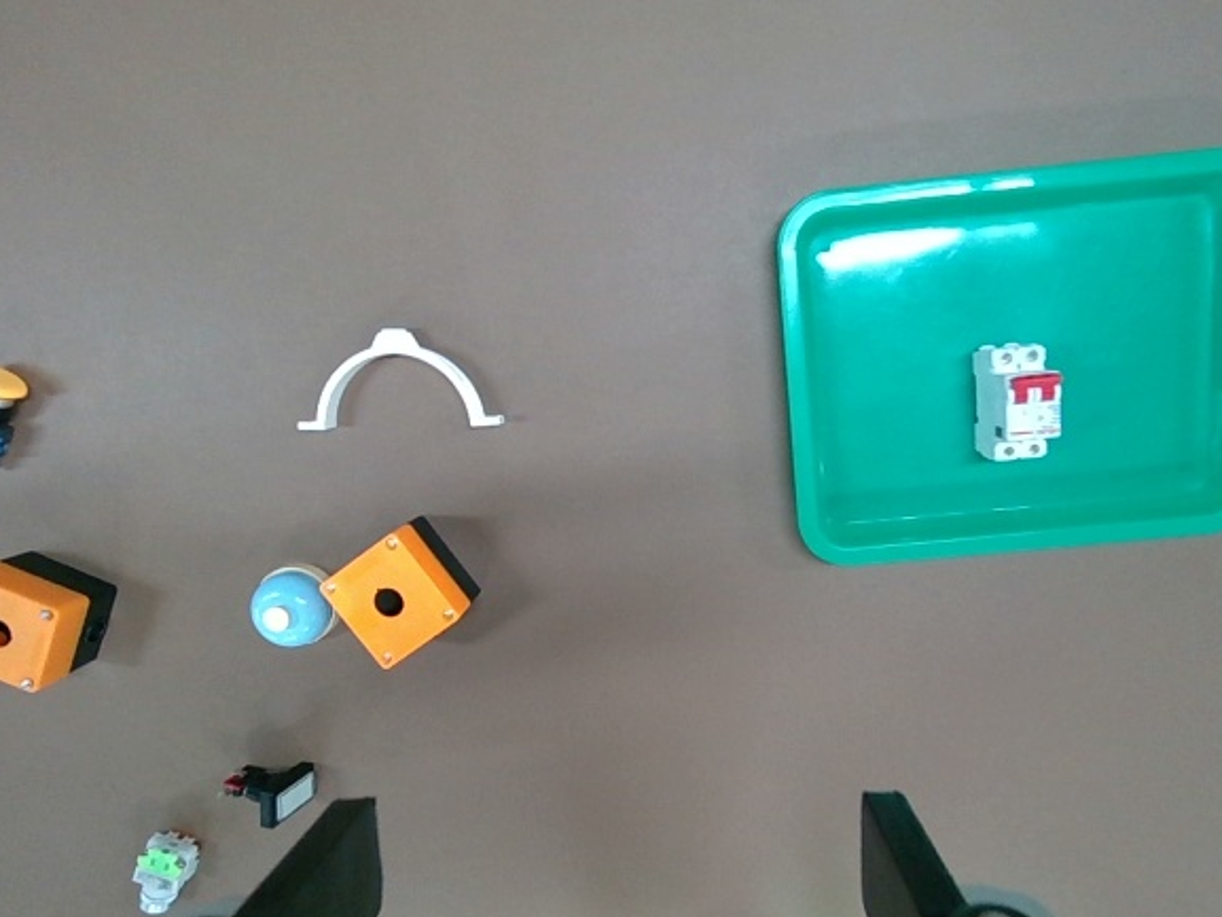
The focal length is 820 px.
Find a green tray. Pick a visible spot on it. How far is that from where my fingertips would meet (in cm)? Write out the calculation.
Where the fingertips would meet: pixel (620, 810), depth ≈ 16.4 cm
Green tray: pixel (1127, 265), depth ≈ 57.9 cm
Ahead = object depth - fingertip depth = 57.9 - 16.4 = 41.5 cm
Right of the fingertips ≈ 33.4 cm
Down from the fingertips ≈ -23.5 cm
Total distance = sqrt(ahead^2 + right^2 + down^2) = sqrt(41.5^2 + 33.4^2 + (-23.5)^2) = 58.2 cm
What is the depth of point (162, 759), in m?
0.687
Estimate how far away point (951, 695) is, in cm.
65.0
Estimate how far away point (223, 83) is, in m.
0.575
